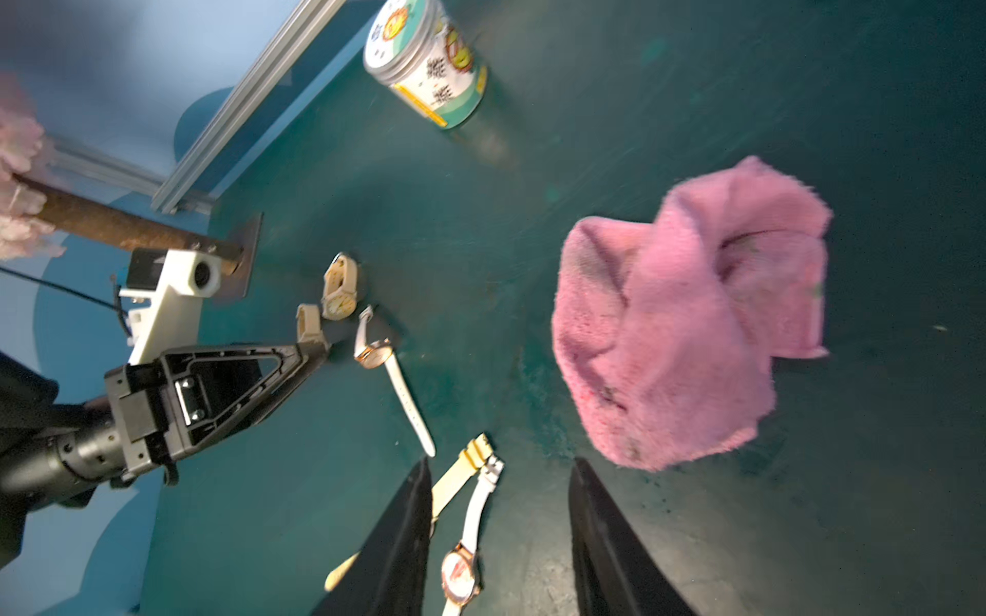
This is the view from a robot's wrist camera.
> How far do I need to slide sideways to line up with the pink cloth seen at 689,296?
7.5 centimetres to the right
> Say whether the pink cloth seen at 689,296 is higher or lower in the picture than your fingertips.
higher
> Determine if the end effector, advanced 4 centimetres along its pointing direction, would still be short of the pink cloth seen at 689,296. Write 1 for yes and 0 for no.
1
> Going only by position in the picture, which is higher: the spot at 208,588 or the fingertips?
the fingertips
